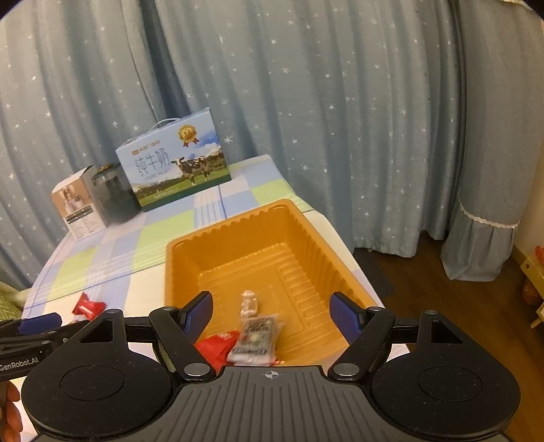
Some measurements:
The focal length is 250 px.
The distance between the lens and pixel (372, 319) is 83 mm.
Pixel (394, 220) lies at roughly 1158 mm from the camera.
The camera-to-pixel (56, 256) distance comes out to 598 mm.
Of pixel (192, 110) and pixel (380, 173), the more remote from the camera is pixel (380, 173).
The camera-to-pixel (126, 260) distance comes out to 495 mm.
